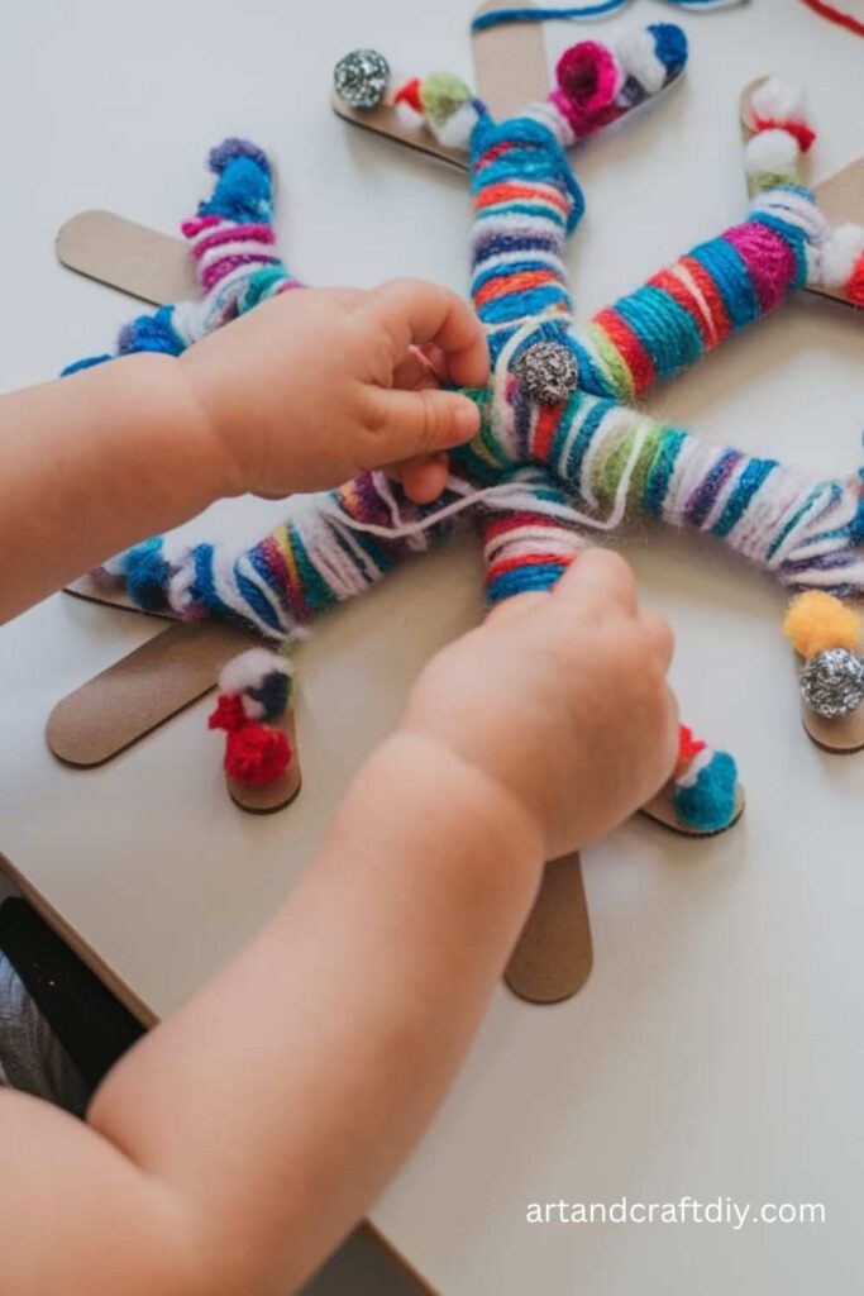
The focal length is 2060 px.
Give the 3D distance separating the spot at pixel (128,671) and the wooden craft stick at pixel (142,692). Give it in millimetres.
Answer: About 8 millimetres apart.
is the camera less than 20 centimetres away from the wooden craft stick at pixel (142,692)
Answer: no
